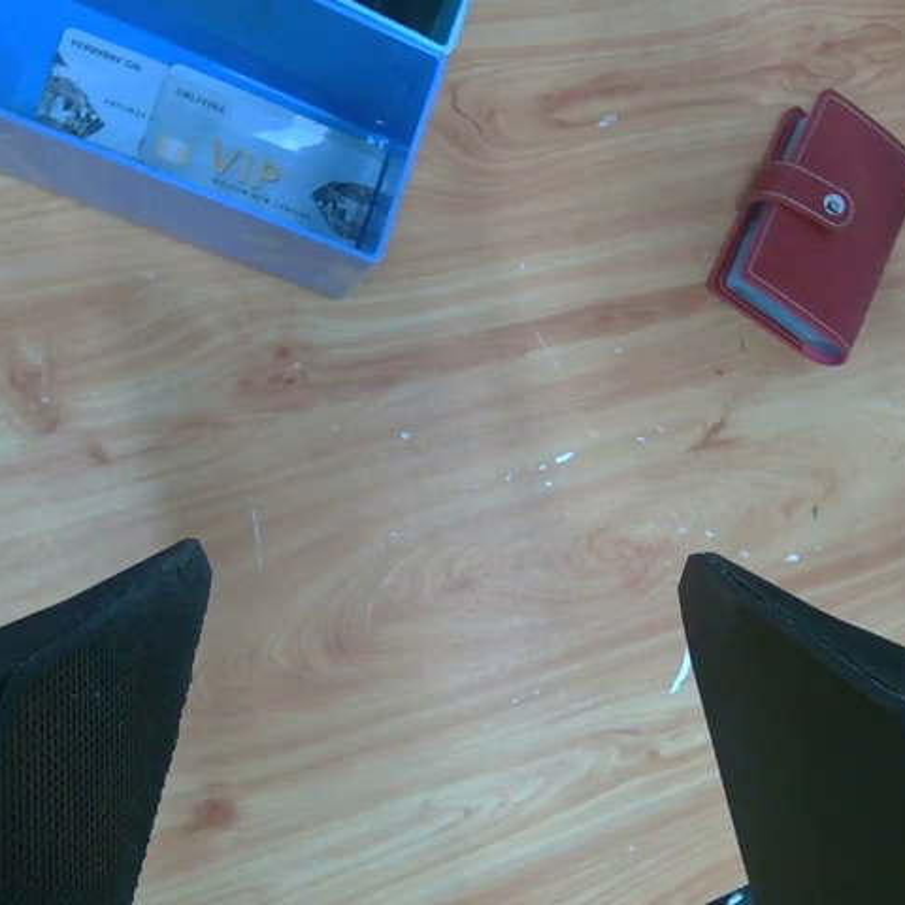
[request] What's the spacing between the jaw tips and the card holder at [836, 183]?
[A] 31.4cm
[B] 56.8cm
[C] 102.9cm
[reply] [A] 31.4cm
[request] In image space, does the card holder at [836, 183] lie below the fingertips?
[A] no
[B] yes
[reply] [A] no
